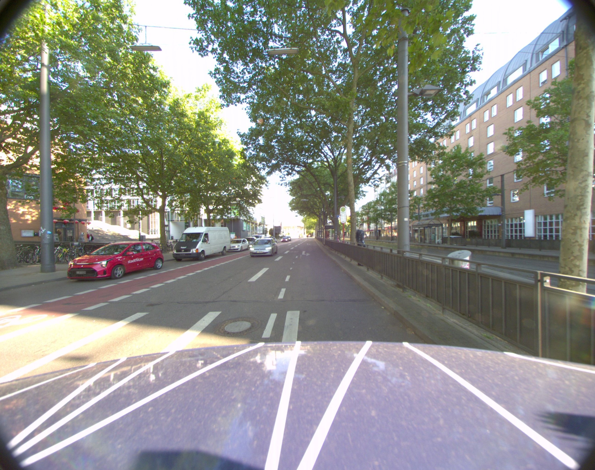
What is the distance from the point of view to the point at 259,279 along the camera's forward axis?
321 inches

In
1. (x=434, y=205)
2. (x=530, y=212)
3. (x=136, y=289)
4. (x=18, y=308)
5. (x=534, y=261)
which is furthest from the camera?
(x=530, y=212)

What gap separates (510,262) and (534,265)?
1302 millimetres

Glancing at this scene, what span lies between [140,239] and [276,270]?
53537 mm

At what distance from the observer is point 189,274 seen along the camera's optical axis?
9.81m

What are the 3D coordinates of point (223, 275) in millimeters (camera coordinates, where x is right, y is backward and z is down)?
(-3359, -9284, 1698)

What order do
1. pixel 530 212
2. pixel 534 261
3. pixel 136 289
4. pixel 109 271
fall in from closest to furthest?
pixel 136 289, pixel 109 271, pixel 534 261, pixel 530 212

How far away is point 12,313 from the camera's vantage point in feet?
16.8

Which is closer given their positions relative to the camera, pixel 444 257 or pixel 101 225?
pixel 444 257

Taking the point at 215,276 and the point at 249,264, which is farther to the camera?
the point at 249,264

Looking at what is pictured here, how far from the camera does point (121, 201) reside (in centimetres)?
1964

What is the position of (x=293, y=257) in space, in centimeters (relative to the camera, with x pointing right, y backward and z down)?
(-45, -1639, 154)

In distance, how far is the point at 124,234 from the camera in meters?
53.5

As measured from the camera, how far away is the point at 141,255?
9.73m

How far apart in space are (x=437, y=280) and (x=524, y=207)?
3749 centimetres

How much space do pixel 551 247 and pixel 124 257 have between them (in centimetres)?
2526

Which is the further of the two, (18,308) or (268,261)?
(268,261)

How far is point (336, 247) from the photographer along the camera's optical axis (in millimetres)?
15265

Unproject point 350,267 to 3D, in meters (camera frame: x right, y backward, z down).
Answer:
(2.41, -9.64, 1.37)

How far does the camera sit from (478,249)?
689 inches

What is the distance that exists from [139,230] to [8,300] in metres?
66.0

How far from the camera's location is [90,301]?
5.95 m

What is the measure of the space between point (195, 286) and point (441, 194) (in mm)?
26729
